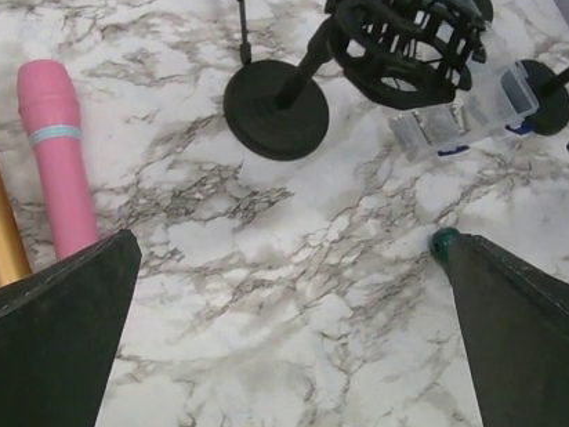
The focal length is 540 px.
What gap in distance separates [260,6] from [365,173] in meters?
0.219

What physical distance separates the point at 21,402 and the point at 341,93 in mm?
529

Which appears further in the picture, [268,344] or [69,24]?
[69,24]

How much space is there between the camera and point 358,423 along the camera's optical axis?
47.6 centimetres

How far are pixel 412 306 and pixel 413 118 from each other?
0.685 ft

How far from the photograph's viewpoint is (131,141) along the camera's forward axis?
0.487 meters

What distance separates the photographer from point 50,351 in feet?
0.344

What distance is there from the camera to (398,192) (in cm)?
57.0

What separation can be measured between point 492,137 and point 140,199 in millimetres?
425

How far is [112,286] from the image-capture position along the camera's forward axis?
13.5cm

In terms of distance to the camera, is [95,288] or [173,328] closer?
[95,288]

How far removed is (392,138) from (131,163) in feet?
0.916

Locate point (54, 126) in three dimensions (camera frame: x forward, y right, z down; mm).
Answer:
(428, -178, -68)

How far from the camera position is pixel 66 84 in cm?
44.3

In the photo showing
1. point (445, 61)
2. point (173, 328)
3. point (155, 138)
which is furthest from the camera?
point (155, 138)

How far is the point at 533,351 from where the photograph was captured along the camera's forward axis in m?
0.094

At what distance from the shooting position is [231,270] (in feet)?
1.576

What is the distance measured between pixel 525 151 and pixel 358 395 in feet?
1.251

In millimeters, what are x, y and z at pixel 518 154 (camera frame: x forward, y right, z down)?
(653, 292, -74)

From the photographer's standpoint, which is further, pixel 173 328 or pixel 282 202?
pixel 282 202

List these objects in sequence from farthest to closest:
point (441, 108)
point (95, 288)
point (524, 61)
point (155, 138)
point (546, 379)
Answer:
point (524, 61)
point (441, 108)
point (155, 138)
point (95, 288)
point (546, 379)

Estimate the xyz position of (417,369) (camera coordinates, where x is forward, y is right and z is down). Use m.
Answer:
(0.511, 0.126, 0.147)

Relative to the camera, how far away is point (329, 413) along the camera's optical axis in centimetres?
47.0
